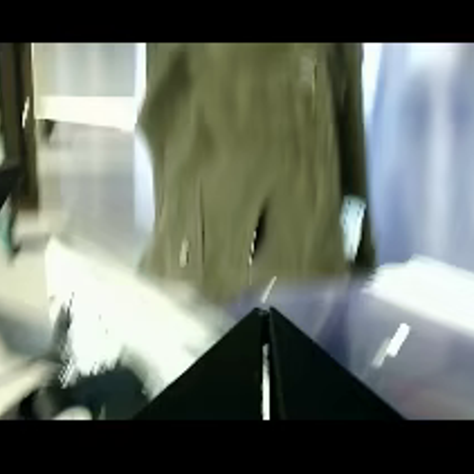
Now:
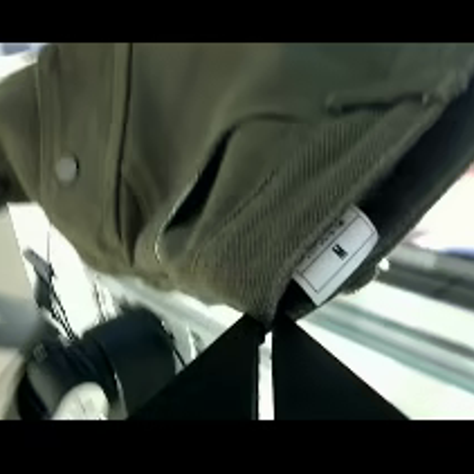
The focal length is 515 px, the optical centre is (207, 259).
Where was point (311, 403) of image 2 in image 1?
on the gripper
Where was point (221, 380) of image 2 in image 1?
on the gripper
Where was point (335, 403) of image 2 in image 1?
on the gripper
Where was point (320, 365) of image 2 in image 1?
on the gripper
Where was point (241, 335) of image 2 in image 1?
on the gripper
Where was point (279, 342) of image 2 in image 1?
on the gripper
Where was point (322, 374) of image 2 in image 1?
on the gripper
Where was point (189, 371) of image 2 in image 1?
on the gripper
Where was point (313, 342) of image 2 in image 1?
on the gripper
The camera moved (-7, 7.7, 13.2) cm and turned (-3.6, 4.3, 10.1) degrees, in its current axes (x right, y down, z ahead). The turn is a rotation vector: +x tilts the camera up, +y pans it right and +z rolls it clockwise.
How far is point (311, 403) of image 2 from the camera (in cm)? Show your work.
Match in image 1: it moves with the camera, so can't triangulate
Depth ~ 10.8 cm
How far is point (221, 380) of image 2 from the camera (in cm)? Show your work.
Match in image 1: it moves with the camera, so can't triangulate
Depth ~ 11.5 cm
